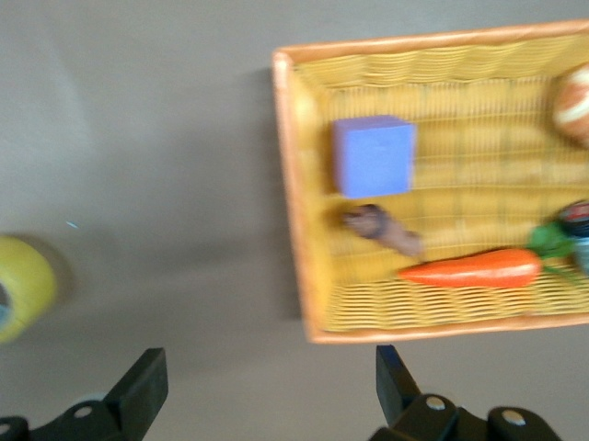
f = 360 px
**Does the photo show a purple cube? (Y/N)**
Y

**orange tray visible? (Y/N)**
Y

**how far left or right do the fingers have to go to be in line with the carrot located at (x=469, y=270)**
20.2 cm to the right

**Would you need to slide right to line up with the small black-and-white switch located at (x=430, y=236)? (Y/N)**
This photo doesn't show any small black-and-white switch.

